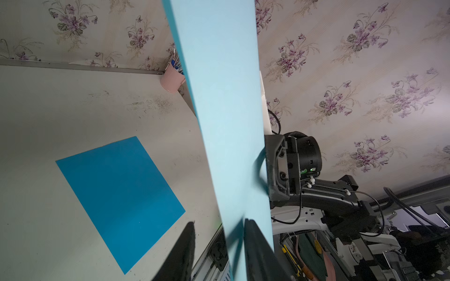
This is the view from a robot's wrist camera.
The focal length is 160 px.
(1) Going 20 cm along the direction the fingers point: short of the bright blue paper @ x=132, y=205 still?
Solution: Yep
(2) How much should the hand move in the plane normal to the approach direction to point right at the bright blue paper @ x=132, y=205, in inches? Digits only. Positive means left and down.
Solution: [+10, +10]
